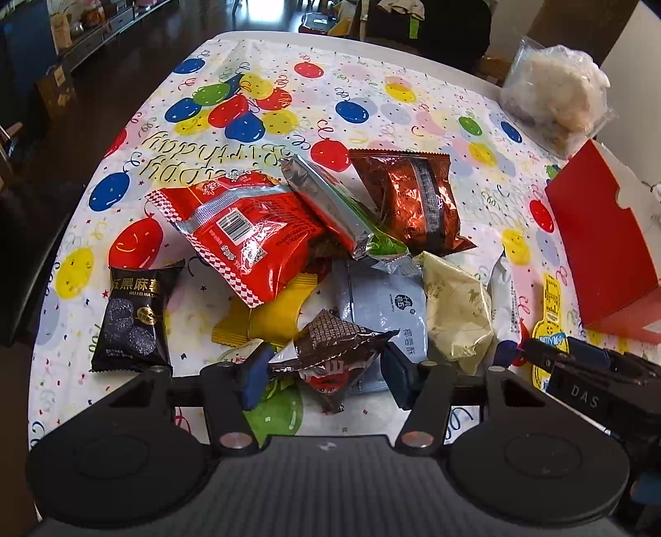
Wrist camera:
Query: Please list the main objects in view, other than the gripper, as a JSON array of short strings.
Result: ["table with patterned tablecloth", "red packet", "shiny brown packet", "silver and green packet", "black packet", "yellow packet", "pale blue packet", "gold packet", "dark brown patterned packet", "white packet", "box", "clear plastic bag with pale contents"]
Query: Quick one: depth of the red bag at pixel [248, 231]? Report lengths in m.
Result: Roughly 0.160m.
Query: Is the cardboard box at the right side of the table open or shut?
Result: Open
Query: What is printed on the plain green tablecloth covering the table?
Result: The tablecloth is white, not plain green; it is printed with colourful balloons.
Query: Is it more than 0.4m from the camera to the pale blue packet at pixel [388, 306]? Yes or no?
Result: No.
